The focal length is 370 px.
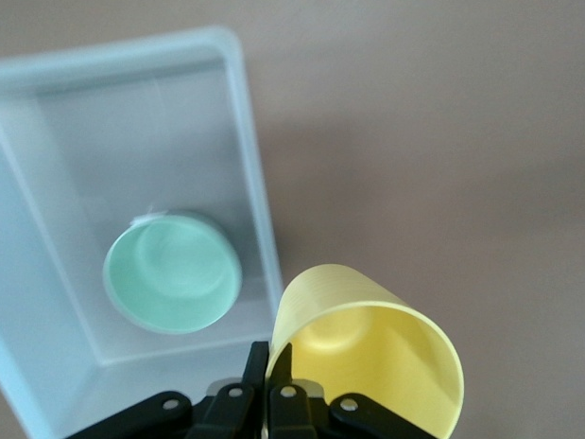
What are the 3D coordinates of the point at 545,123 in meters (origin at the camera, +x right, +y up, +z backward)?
(0.251, 0.095, -0.360)

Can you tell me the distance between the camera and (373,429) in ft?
0.316

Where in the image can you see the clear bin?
(243, 97)

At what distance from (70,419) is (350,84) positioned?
1.449 feet

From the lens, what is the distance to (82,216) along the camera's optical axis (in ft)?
1.192

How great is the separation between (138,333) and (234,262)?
15.1cm

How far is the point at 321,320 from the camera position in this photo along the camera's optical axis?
0.720 ft

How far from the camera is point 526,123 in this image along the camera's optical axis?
1.176 ft

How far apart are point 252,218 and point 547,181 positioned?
31.3 centimetres

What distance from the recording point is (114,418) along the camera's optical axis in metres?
0.102

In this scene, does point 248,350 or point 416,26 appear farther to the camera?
point 248,350

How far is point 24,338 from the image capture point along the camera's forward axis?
1.142 feet

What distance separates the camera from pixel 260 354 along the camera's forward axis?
0.476 ft

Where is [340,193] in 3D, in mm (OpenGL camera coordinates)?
(49, 26, -373)

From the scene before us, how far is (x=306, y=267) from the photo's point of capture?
0.401 metres

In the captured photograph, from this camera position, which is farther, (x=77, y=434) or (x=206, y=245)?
(x=206, y=245)

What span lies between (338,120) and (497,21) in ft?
0.531

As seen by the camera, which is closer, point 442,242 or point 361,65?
point 361,65
